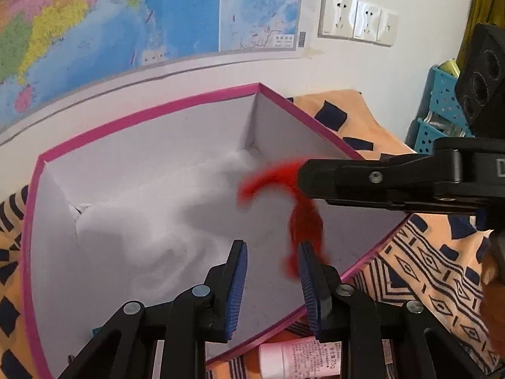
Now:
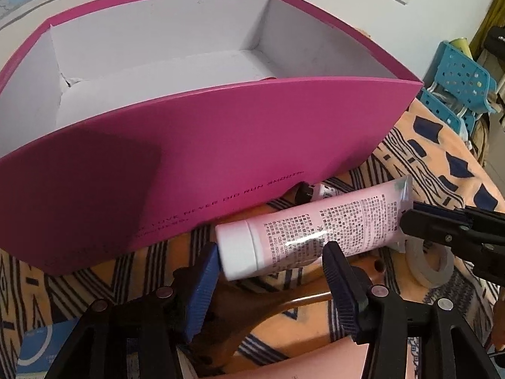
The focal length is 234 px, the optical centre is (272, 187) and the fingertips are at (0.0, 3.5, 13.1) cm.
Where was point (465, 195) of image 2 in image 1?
[465, 260]
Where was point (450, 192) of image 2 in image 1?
[450, 263]
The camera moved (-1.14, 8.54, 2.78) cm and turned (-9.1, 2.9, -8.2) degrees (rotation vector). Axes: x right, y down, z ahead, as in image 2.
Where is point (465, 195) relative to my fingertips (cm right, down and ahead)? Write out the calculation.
In image 1: (465, 260)
Lens distortion: too large to triangulate
Depth ≈ 22.2 cm
Right of the camera ≈ 24.4 cm
Down from the camera ≈ 1.1 cm
From the fingertips = (right, down, depth) − fingertips = (24.4, 1.1, 22.2) − (0.0, 3.5, 13.1) = (24.4, -2.4, 9.1) cm
Would the fingertips close on that exact spot? no
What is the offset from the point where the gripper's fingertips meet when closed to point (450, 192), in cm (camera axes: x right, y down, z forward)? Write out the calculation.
In image 1: (450, 263)
Lens distortion: too large to triangulate
Depth ≈ 22.7 cm
Right of the camera ≈ 21.9 cm
Down from the camera ≈ 0.6 cm
From the fingertips = (right, down, depth) − fingertips = (21.9, 0.6, 22.7) − (0.0, 3.5, 13.1) = (21.9, -2.9, 9.6) cm
Would the fingertips close on that exact spot? no
